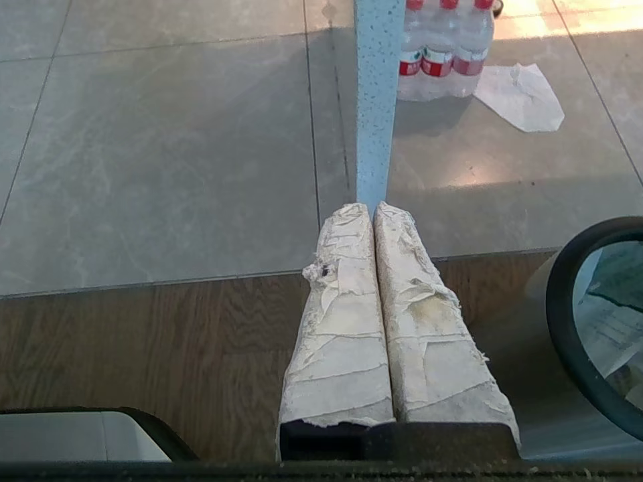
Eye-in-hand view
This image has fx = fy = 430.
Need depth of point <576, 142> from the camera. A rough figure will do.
It's roughly 88cm from the lens.
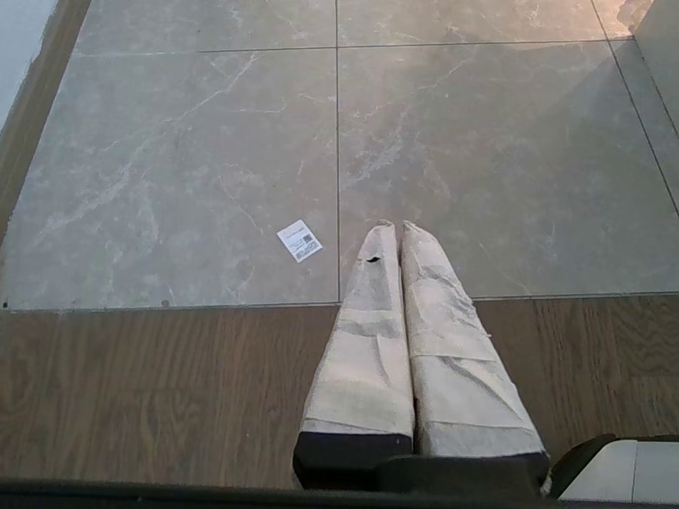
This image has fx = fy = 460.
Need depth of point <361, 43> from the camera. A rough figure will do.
It's roughly 108cm from the lens.
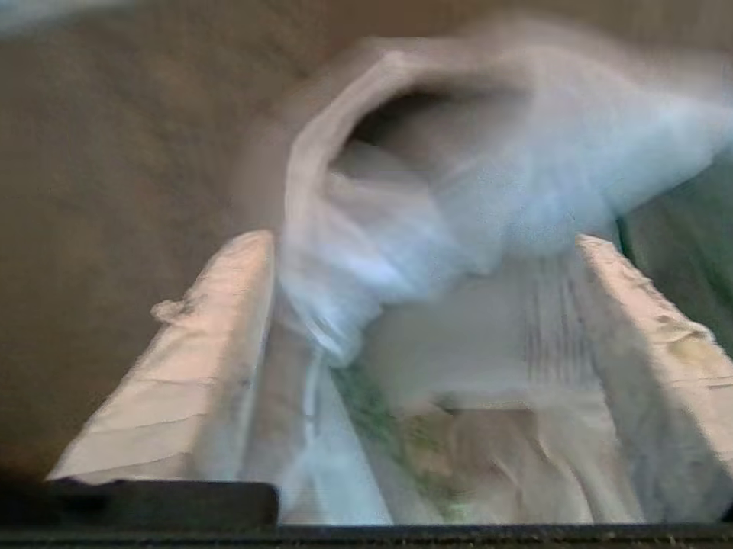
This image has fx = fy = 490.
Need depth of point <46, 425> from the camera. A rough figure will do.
It's roughly 52cm from the lens.
